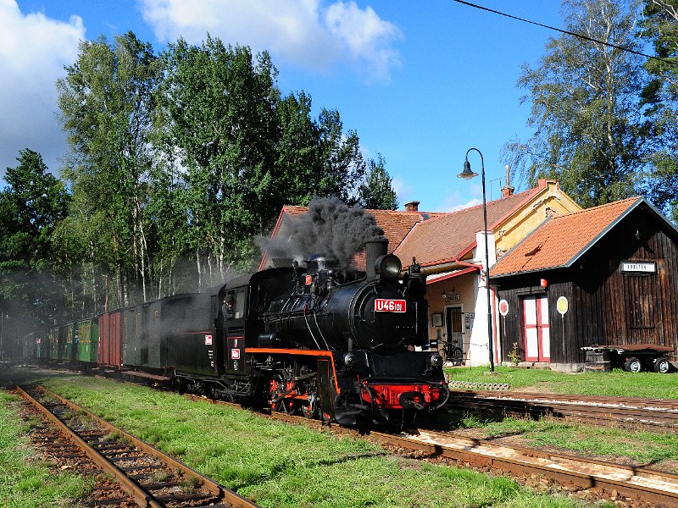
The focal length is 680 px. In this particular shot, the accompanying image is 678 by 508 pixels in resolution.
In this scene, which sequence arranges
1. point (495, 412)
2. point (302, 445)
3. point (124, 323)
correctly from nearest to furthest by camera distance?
point (302, 445) < point (495, 412) < point (124, 323)

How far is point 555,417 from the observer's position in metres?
12.0

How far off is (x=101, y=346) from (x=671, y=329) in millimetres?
21425

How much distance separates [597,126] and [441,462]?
27024 mm

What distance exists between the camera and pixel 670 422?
10706 millimetres

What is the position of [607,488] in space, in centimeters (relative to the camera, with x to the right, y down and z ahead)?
(264, 231, 673)

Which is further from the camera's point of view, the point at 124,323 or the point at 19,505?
the point at 124,323

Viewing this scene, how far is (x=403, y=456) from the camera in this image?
876cm

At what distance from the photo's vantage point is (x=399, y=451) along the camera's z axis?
915cm

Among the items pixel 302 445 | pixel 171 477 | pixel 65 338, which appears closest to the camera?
pixel 171 477

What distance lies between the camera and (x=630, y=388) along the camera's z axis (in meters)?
16.4

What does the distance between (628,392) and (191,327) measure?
1036cm

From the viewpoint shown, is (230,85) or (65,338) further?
(65,338)

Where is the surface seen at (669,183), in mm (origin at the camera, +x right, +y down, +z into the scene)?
(15428, -3301, 31967)

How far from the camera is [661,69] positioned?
100 ft

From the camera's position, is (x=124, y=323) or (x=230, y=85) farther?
(x=230, y=85)

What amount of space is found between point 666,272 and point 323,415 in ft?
54.9

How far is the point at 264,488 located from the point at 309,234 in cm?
819

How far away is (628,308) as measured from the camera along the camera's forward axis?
2236 centimetres

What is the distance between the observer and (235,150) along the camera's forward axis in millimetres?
30371

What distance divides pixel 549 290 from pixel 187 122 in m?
17.8

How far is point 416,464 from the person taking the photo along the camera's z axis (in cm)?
815

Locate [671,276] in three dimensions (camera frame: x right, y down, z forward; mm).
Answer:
(11253, 760, 23198)
